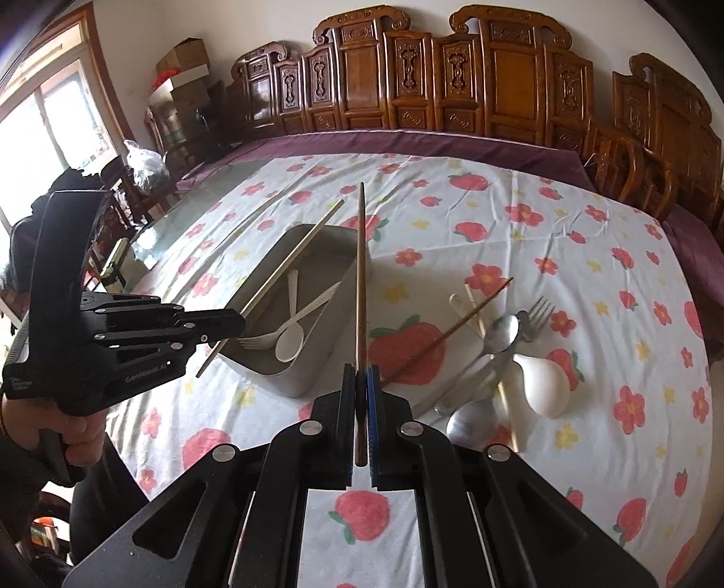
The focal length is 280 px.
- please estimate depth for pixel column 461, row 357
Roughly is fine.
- 26 cm
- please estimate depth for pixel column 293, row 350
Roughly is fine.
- 28 cm
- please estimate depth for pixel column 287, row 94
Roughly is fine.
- 121 cm
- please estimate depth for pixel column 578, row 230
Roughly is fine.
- 35 cm
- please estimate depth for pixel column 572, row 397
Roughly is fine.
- 21 cm
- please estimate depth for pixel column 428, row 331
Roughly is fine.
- 29 cm
